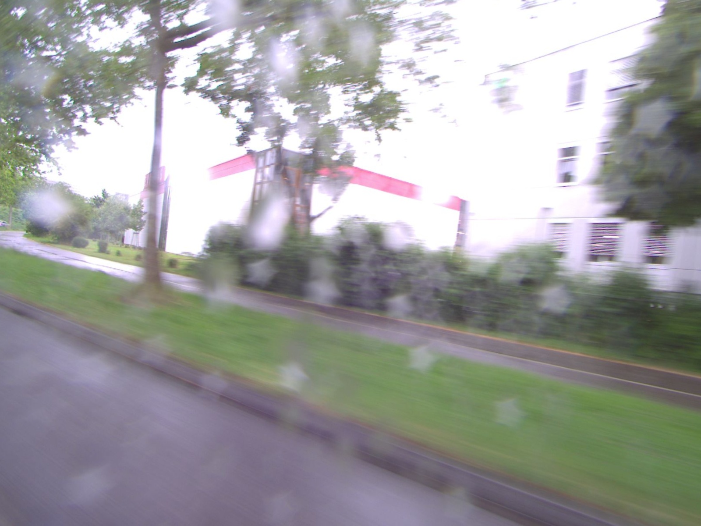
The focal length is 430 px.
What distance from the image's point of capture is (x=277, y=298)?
14.9 metres

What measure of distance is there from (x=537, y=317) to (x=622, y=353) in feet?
7.00

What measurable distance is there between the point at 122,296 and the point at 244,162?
28885 mm

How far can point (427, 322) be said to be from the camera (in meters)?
12.3

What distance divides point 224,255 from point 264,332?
12.4 metres

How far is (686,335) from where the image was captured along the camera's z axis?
30.7 feet

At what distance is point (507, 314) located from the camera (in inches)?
476

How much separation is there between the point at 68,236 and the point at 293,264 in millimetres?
29586

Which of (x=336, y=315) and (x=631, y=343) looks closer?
(x=631, y=343)

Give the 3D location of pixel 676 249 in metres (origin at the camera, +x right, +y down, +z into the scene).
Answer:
(14.10, -0.58, 18.06)

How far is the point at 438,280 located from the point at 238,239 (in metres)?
9.43

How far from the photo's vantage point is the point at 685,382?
7.98 m

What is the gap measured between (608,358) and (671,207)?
3.58 meters

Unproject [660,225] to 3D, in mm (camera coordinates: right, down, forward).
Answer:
(8563, -987, 11573)

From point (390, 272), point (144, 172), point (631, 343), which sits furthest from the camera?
point (390, 272)

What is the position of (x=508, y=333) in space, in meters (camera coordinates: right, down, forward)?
(4.39, 1.89, 11.78)

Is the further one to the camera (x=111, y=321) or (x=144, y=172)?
(x=144, y=172)

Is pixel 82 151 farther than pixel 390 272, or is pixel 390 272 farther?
pixel 82 151

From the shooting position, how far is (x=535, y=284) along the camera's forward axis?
1202cm

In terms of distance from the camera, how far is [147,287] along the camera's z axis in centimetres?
921

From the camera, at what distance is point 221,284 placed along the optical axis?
1776 cm

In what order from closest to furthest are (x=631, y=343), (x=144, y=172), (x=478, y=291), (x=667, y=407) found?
(x=667, y=407) → (x=144, y=172) → (x=631, y=343) → (x=478, y=291)

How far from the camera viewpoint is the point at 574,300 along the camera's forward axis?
38.4 ft
